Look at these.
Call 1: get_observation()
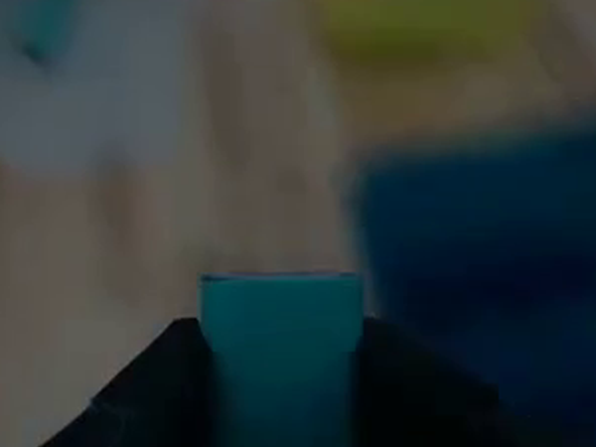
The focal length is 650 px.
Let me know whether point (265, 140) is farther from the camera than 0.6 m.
no
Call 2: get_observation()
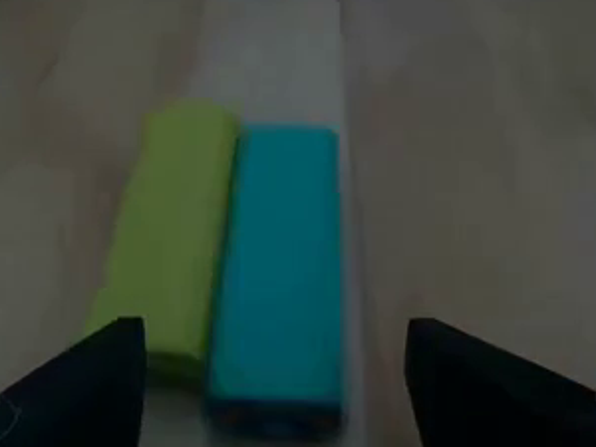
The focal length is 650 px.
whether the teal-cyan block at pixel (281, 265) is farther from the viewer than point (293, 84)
no
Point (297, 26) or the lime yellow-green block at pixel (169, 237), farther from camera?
point (297, 26)
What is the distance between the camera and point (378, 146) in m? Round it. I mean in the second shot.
0.18 m
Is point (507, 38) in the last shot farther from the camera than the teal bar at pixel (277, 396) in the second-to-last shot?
yes
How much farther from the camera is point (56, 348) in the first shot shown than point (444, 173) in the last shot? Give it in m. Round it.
0.13 m
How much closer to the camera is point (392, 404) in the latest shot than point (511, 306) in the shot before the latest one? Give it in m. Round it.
0.16 m
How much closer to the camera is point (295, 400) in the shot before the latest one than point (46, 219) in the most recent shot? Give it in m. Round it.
0.06 m
